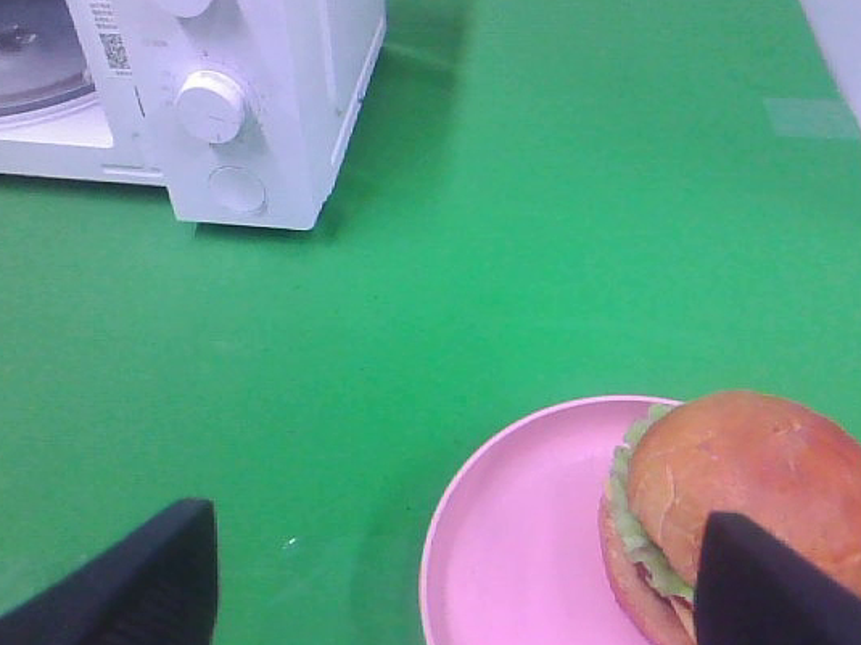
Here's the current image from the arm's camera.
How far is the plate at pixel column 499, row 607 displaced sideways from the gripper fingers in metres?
right: 0.019
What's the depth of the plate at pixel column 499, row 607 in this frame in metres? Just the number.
0.372
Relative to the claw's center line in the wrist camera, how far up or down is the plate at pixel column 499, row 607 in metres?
down: 0.171
